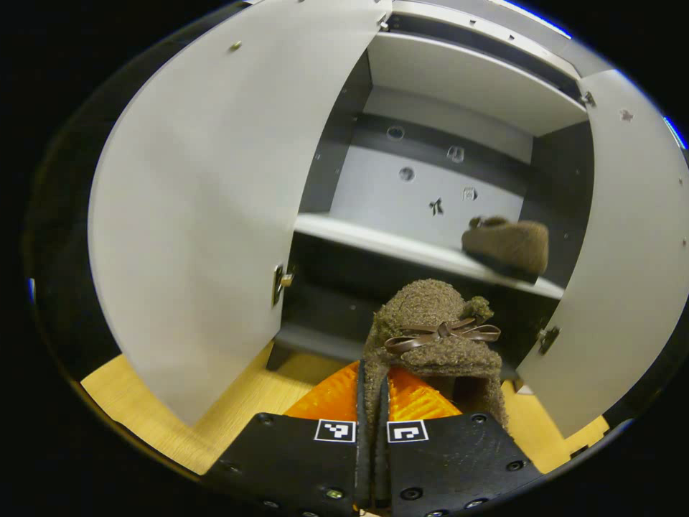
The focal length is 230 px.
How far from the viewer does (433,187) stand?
0.517m

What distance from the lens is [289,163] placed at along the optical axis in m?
0.228

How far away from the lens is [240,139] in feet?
0.437

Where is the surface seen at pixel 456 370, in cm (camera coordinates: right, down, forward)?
(5.6, 6.7, 9.6)

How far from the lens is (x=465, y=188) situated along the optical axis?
0.500 metres

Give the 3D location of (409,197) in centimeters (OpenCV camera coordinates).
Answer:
(15.8, -17.3, 53.8)

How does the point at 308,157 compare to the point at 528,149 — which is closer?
the point at 308,157

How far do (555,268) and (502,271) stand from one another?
19.4 centimetres

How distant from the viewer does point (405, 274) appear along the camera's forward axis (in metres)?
0.564

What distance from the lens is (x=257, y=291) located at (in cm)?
24.5

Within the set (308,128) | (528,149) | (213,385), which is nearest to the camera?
(213,385)

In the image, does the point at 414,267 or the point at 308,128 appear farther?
the point at 414,267

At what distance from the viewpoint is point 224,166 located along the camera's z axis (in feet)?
0.428

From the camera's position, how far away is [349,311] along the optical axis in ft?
1.526

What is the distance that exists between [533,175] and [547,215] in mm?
173

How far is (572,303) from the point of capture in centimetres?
21.6

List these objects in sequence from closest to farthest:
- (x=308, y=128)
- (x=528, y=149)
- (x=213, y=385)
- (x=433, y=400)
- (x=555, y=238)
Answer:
(x=433, y=400) → (x=213, y=385) → (x=308, y=128) → (x=555, y=238) → (x=528, y=149)

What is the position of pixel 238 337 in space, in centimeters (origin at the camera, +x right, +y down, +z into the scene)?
(-11.8, 9.5, 21.7)

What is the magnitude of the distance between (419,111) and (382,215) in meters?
0.340

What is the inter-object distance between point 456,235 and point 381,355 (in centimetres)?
51.5

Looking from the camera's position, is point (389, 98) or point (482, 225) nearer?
point (482, 225)

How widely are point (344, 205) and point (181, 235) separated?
1.610 ft

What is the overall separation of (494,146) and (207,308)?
0.692m
